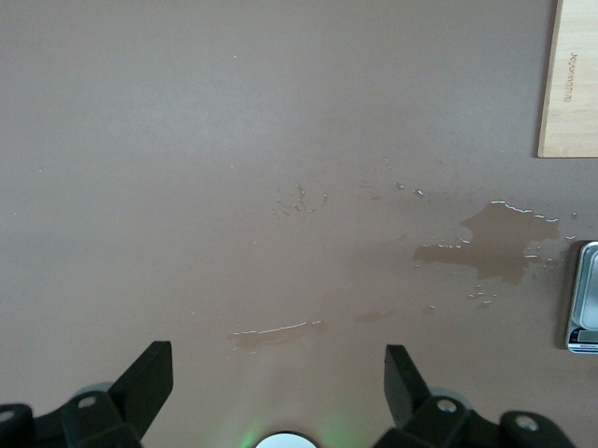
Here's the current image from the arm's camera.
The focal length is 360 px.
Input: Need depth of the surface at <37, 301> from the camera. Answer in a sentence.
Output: Relative to the camera, the surface at <37, 301> sits at a depth of 692 mm.
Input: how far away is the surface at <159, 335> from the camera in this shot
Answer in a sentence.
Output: The surface at <159, 335> has a depth from the camera of 693 mm.
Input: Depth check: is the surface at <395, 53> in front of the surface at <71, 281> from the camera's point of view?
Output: Yes
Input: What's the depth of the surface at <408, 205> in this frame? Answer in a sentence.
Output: The distance between the lens and the surface at <408, 205> is 615 mm.
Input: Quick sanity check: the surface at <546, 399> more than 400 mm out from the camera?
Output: Yes
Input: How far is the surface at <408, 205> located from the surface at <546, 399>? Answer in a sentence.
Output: Measured point to point, the surface at <408, 205> and the surface at <546, 399> are 462 mm apart.
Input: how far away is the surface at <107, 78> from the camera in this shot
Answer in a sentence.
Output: The camera's distance to the surface at <107, 78> comes out to 597 mm.
